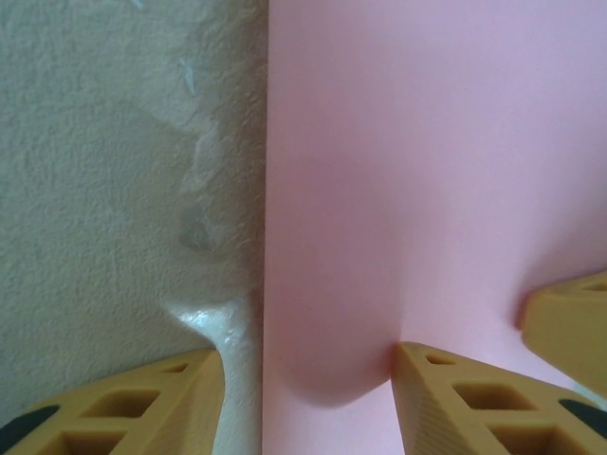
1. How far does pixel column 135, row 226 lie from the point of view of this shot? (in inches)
Around 2.8 inches.
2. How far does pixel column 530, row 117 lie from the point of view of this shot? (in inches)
Around 3.5 inches.
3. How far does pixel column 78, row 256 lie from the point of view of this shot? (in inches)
Around 2.7 inches.
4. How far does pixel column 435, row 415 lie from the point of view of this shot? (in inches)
Around 2.6 inches.
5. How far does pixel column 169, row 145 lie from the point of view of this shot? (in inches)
Around 2.8 inches.
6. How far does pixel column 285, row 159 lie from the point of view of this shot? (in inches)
Around 3.1 inches.
